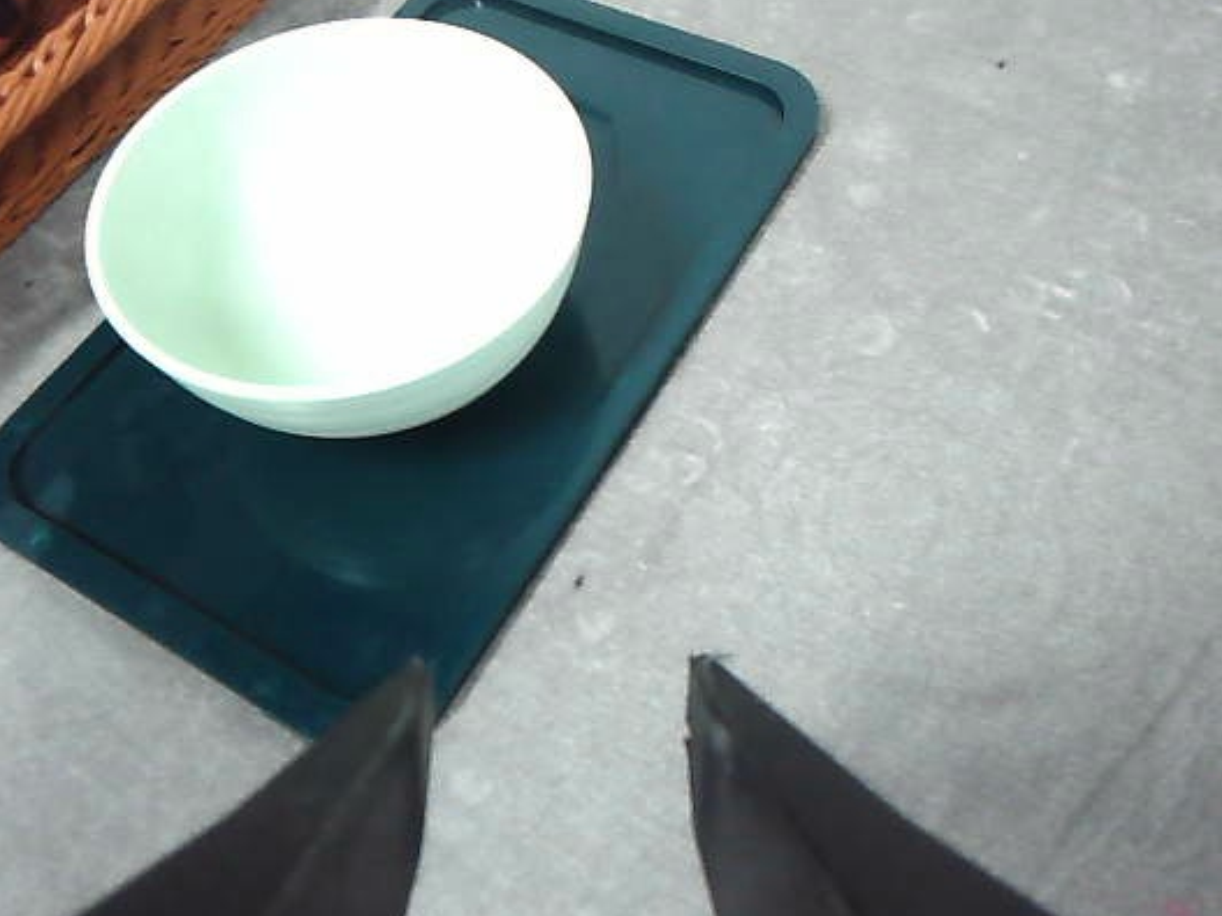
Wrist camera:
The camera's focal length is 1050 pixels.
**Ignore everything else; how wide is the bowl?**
roughly 13 centimetres

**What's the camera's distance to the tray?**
roughly 36 centimetres

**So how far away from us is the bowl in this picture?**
roughly 33 centimetres

